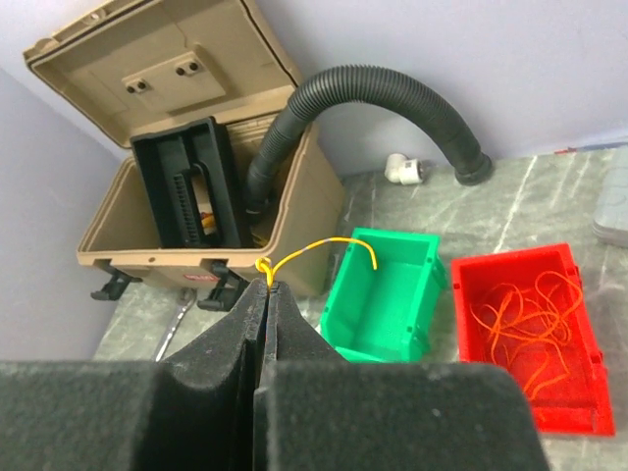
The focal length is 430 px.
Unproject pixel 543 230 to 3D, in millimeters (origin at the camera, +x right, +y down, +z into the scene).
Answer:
(291, -7, 561)

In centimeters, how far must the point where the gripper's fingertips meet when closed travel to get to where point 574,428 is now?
40.8

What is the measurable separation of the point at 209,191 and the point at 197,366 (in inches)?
26.95

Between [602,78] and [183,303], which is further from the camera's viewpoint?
[183,303]

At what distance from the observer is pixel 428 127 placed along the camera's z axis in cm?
56.4

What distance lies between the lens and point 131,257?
2.138 ft

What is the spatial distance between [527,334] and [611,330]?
0.278ft

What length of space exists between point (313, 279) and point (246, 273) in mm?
123

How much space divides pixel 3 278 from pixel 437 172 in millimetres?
787

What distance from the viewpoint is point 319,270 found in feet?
2.135

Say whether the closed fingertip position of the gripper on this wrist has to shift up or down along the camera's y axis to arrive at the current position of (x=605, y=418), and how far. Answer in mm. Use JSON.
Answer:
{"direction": "down", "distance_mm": 147}

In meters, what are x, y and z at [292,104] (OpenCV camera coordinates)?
(-0.029, -0.172, 0.556)

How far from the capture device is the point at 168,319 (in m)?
0.799

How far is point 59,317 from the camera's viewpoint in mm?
826

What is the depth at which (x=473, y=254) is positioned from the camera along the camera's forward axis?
1.927 ft

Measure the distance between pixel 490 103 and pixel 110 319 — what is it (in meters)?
0.849

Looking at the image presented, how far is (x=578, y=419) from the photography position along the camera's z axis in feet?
1.358

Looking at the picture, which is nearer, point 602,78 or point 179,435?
point 179,435

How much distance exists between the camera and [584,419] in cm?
41.2

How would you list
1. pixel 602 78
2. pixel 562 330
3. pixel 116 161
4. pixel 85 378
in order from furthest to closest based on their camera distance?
pixel 116 161
pixel 602 78
pixel 562 330
pixel 85 378

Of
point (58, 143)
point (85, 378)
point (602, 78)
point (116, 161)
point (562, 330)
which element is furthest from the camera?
point (116, 161)

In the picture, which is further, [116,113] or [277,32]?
[116,113]

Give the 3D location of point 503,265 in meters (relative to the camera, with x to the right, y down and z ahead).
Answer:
(0.210, 0.033, 0.487)

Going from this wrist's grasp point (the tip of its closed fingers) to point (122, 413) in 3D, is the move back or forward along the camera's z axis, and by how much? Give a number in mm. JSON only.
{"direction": "back", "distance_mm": 119}

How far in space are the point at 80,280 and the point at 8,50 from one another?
17.77 inches

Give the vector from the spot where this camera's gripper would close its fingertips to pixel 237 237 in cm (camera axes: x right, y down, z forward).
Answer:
(-10.9, -1.4, 54.0)

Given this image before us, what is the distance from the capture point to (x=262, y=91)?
659 millimetres
